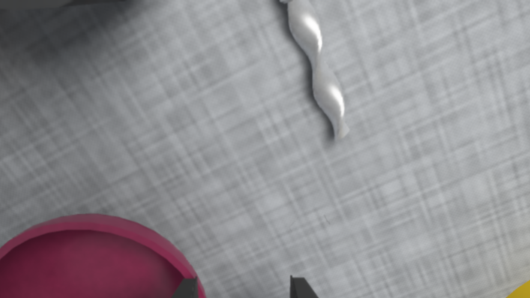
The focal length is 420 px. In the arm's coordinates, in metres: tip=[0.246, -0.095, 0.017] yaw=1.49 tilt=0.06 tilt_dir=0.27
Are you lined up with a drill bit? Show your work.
Drill bit: at (322, 73)
Spot straight below the gripper: (241, 244)
Gap right in the image: about 0.030 m
Gap up in the image: about 0.075 m
Image right, in the arm's axes = (cos(yaw), sin(yaw)) = (cos(1.49), sin(1.49)) = (0.081, 0.997)
Image up, in the arm's axes = (-sin(yaw), cos(yaw)) = (-0.997, 0.081)
Move = gap right * image right + gap up * image up = 0.030 * (0.081, 0.997) + 0.075 * (-0.997, 0.081) = (-0.072, 0.036) m
Target = tip + move = (0.246, -0.095) + (-0.072, 0.036) = (0.174, -0.059) m
Distance to move = sqrt((-0.072)^2 + 0.036^2) = 0.080 m
Lined up (within 0.02 m)? 0.080 >= 0.02, so no
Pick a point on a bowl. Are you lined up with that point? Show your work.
Bowl: at (81, 290)
Spot straight below the gripper: (241, 244)
Gap right in the image: about -0.074 m
Gap up in the image: about -0.020 m
Image right, in the arm's axes = (cos(yaw), sin(yaw)) = (cos(1.49), sin(1.49)) = (0.081, 0.997)
Image up, in the arm's axes = (-sin(yaw), cos(yaw)) = (-0.997, 0.081)
Move = gap right * image right + gap up * image up = -0.074 * (0.081, 0.997) + (-0.020) * (-0.997, 0.081) = (0.014, -0.075) m
Target = tip + move = (0.246, -0.095) + (0.014, -0.075) = (0.260, -0.170) m
Distance to move = sqrt(0.014^2 + (-0.075)^2) = 0.076 m
Lined up (within 0.02 m)? 0.076 >= 0.02, so no
